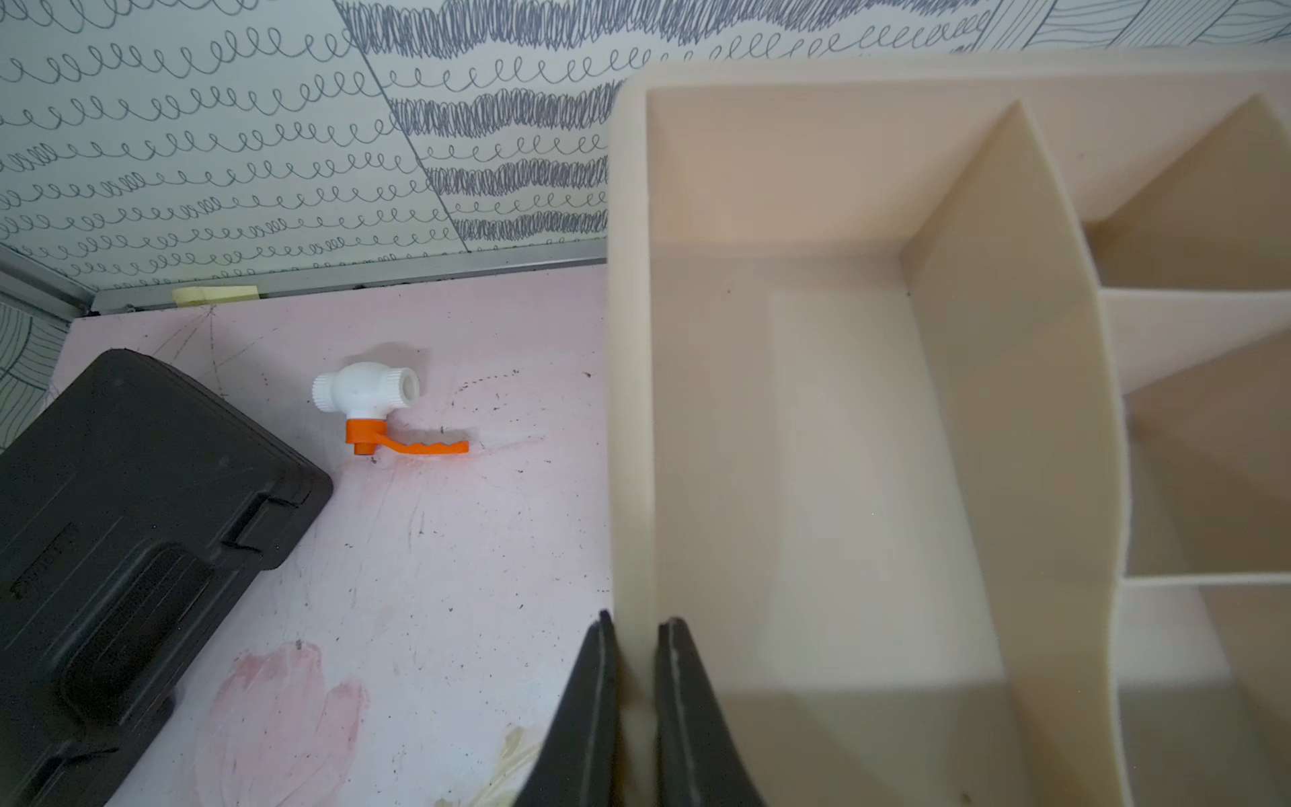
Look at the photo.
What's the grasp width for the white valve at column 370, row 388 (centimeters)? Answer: Around 4.1cm
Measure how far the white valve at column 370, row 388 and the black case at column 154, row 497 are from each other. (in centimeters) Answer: Around 13.8cm
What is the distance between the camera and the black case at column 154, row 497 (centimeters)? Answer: Around 29.3cm
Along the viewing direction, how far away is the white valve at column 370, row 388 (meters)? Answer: Around 0.345m
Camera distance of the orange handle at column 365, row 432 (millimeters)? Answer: Around 347mm
